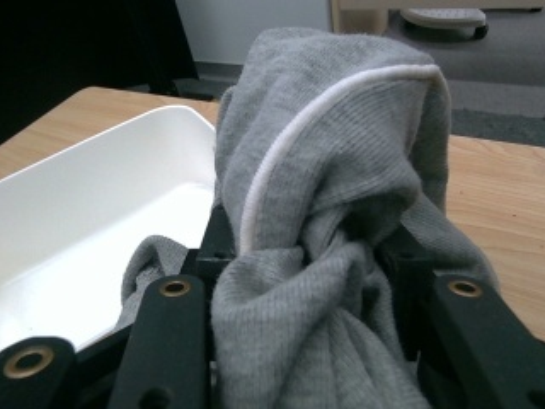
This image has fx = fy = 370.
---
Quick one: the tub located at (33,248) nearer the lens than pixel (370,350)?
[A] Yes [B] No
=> [B] No
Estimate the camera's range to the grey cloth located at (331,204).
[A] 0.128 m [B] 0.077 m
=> [B] 0.077 m
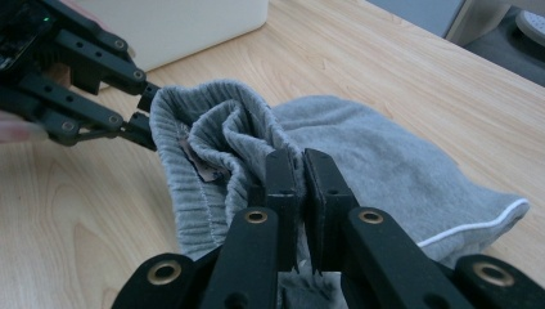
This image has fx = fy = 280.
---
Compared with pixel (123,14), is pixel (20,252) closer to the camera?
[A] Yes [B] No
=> [A] Yes
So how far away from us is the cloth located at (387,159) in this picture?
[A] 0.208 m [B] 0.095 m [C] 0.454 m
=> [A] 0.208 m
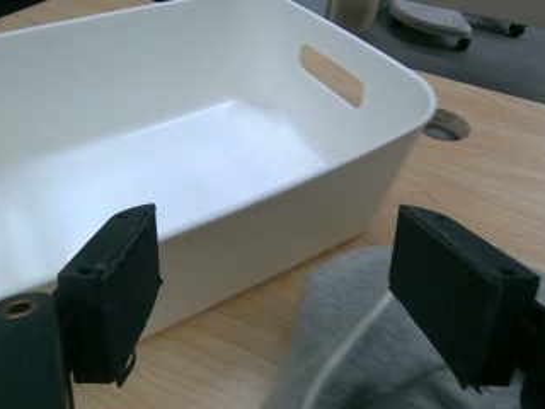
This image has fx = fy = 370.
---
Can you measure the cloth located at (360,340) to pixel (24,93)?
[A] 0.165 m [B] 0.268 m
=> [B] 0.268 m
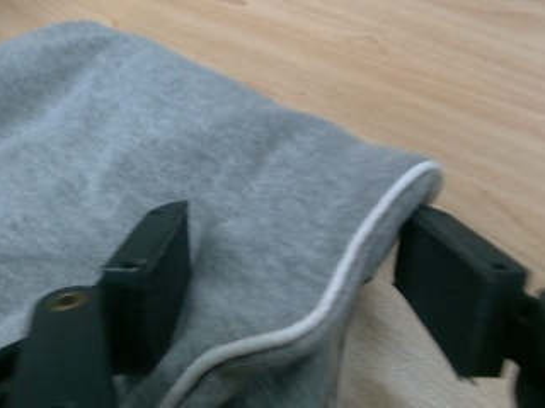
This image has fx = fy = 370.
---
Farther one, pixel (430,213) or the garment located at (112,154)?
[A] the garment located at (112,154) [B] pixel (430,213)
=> [A] the garment located at (112,154)
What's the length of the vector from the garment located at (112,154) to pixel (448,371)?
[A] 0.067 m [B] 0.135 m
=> [B] 0.135 m
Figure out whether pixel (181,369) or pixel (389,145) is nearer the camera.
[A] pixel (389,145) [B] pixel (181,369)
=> [B] pixel (181,369)
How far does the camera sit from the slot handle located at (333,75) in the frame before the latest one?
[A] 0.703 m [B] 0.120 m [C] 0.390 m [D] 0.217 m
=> [C] 0.390 m
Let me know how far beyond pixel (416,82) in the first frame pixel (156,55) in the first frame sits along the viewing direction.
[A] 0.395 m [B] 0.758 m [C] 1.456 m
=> [C] 1.456 m
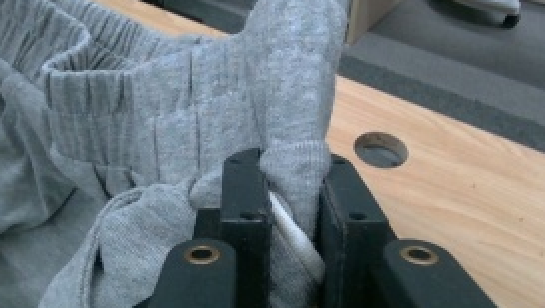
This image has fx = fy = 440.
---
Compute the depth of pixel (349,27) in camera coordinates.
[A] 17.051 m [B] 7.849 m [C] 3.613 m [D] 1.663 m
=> [D] 1.663 m
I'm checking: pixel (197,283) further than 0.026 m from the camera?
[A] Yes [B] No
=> [A] Yes
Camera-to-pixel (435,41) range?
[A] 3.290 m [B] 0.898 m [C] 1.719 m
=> [C] 1.719 m
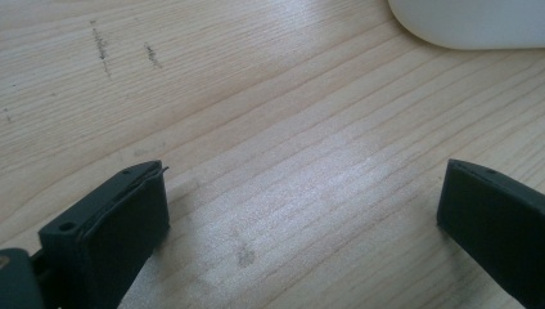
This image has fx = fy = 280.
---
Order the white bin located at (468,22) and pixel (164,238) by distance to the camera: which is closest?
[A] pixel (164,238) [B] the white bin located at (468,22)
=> [A] pixel (164,238)
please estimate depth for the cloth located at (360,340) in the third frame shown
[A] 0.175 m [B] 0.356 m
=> [A] 0.175 m
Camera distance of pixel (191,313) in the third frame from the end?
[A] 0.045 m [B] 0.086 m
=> [B] 0.086 m
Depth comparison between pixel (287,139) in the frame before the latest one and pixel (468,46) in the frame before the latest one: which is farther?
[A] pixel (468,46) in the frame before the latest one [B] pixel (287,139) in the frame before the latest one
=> [A] pixel (468,46) in the frame before the latest one
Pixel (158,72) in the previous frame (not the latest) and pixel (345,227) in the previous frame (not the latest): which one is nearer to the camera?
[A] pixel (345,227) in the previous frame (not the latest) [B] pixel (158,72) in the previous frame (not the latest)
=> [A] pixel (345,227) in the previous frame (not the latest)
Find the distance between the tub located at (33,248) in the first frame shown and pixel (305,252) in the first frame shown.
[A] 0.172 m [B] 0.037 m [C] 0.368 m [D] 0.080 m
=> [C] 0.368 m
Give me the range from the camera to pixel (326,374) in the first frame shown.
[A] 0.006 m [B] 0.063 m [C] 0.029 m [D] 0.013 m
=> [B] 0.063 m
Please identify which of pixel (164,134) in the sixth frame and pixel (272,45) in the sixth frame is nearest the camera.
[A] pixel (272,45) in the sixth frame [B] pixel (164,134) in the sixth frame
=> [B] pixel (164,134) in the sixth frame
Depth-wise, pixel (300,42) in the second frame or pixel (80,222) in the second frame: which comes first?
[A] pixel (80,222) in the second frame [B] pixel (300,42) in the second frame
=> [A] pixel (80,222) in the second frame
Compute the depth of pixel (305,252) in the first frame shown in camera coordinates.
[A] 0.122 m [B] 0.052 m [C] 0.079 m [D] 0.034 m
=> [C] 0.079 m
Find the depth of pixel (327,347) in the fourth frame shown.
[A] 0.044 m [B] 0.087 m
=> [B] 0.087 m
